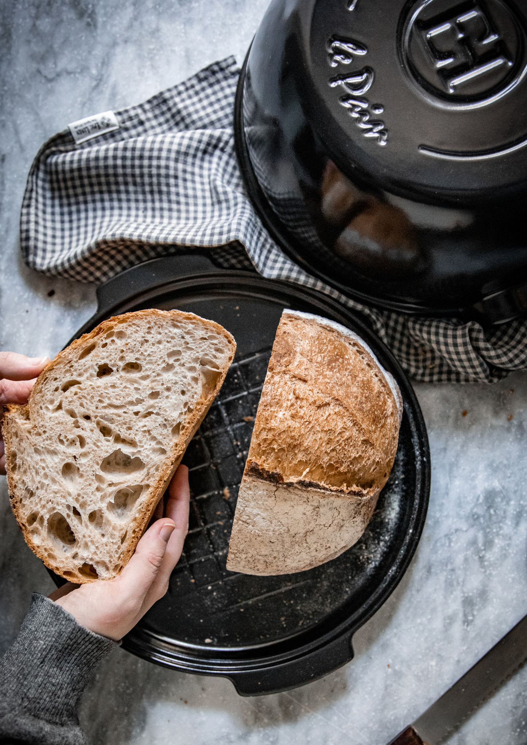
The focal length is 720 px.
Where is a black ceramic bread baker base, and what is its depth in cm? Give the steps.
Location: (217, 455)
Opposite edges: (229, 270), (291, 685)
Span in the image = sqrt((291 - 229)**2 + (685 - 270)**2) = 420 px
Actual span ~ 31.0 cm
Depth = focal length * actual span / span in the image = 720 * 31.0 / 420 = 53.1 cm
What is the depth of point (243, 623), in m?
0.535
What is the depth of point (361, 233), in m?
0.451
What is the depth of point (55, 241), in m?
0.556
